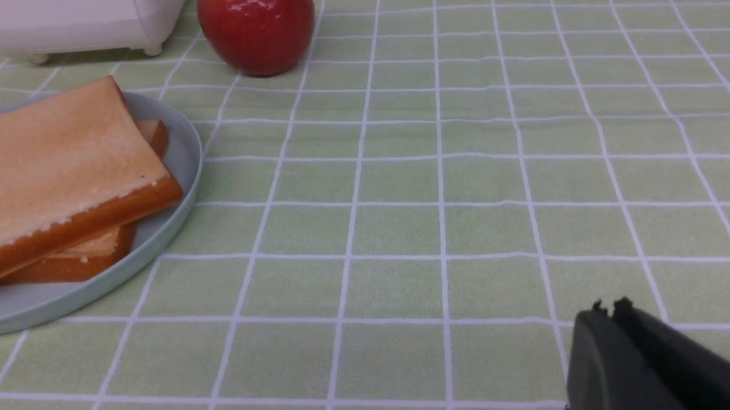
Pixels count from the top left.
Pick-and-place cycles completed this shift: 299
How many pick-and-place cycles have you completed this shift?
299 cycles
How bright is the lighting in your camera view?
Fairly dim
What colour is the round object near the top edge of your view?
Dark red
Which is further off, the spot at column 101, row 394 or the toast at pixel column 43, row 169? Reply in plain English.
The toast at pixel column 43, row 169 is farther.
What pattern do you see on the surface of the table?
It has a grid of pale lines forming squares.
